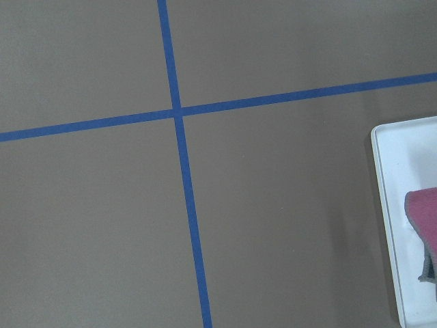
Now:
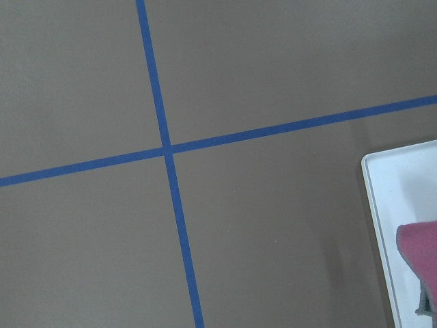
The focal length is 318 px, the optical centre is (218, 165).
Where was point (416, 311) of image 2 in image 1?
[419, 278]
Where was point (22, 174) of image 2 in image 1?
[30, 130]
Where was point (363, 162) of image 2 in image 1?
[373, 133]
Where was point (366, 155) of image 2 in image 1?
[376, 126]
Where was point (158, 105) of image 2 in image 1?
[170, 67]
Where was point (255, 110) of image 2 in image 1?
[267, 76]
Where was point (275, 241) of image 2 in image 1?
[281, 208]
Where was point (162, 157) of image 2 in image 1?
[172, 119]
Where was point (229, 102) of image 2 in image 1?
[242, 67]
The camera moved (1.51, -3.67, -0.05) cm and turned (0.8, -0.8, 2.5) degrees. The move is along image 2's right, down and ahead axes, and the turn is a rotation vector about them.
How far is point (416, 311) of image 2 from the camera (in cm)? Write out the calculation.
Same point in image 1: (419, 278)
Lens distortion: small
With the camera's turn undone = (419, 278) rotated by (-0.8, 0.8, -2.5) degrees = (431, 275)
Disparity in y = 275 − 311 = -36 px
Pixels from centre = 275 − 165 = 110 px
Depth = (focal length × move down − pixels from centre × move ahead) ÷ disparity = (318 × (-3.67) − 110 × (-0.05)) ÷ (-36) = (-1167.06 − (-5.5)) ÷ (-36) = -1161.56 ÷ (-36) = 32.3 cm
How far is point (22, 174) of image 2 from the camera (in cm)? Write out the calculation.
Same point in image 1: (30, 130)
Lens distortion: small
With the camera's turn undone = (30, 130) rotated by (-0.8, 0.8, -2.5) degrees = (35, 143)
Disparity in y = 143 − 174 = -31 px
Pixels from centre = 143 − 165 = -22 px
Depth = (focal length × move down − pixels from centre × move ahead) ÷ disparity = (318 × (-3.67) − (-22) × (-0.05)) ÷ (-31) = (-1167.06 − 1.1) ÷ (-31) = -1168.16 ÷ (-31) = 37.7 cm
